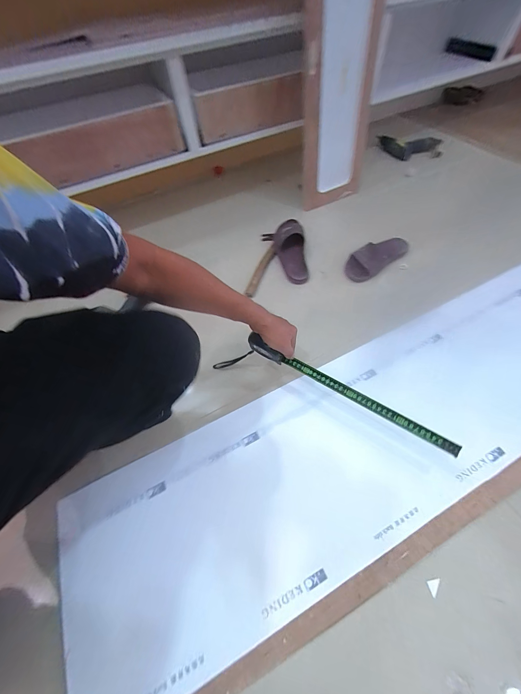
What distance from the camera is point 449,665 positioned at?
0.387 metres

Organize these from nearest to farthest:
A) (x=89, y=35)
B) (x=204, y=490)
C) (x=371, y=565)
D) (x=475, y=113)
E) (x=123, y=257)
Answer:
(x=123, y=257) → (x=371, y=565) → (x=204, y=490) → (x=89, y=35) → (x=475, y=113)

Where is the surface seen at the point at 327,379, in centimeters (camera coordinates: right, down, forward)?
(14.0, 6.8, 55.0)

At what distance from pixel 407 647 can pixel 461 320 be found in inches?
26.64

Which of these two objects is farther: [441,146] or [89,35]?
[441,146]

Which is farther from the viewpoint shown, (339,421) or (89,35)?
(89,35)

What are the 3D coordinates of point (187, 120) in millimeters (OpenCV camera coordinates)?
(-216, -670, 778)

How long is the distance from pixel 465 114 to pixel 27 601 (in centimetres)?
240.9

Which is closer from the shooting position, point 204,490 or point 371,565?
point 371,565

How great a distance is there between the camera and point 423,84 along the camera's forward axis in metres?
1.051

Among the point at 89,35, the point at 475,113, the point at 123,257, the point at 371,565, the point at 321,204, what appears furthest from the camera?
the point at 475,113

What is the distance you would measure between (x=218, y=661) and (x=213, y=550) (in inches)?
5.31

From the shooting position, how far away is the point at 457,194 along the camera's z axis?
3.570ft

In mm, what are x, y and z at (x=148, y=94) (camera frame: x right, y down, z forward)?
(-310, -698, 728)

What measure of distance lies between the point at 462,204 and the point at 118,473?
1.510 metres

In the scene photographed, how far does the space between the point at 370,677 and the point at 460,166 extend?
1.590 meters

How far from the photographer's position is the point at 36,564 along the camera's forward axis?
1.600 feet

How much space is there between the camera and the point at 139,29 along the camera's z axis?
0.627 meters

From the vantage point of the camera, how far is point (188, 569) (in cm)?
46.9

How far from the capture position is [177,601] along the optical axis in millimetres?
444

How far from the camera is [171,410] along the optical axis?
24.33 inches

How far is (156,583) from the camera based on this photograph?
459mm

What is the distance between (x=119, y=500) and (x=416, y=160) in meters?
1.603
